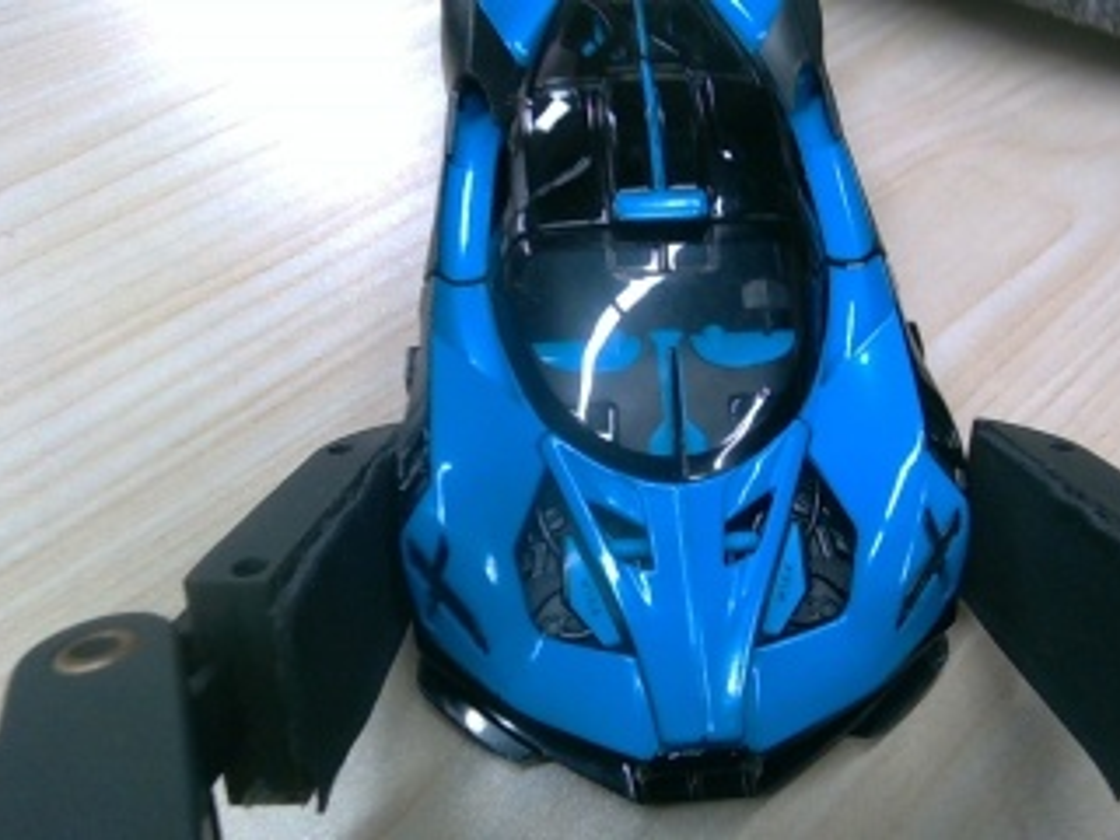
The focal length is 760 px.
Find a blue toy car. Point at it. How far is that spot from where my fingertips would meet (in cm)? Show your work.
Where the fingertips would meet: at (681, 471), depth ≈ 11.4 cm
Blue toy car: at (684, 537), depth ≈ 7.6 cm
Forward = object depth − fingertip depth = 7.6 − 11.4 = -3.8 cm
Right of the fingertips ≈ -0.3 cm
Down from the fingertips ≈ 0.4 cm
Distance = √(forward² + right² + down²) = √((-3.8)² + (-0.3)² + 0.4²) = 3.8 cm
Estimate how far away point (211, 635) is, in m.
0.061
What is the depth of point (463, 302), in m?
0.087
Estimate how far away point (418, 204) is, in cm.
14.4
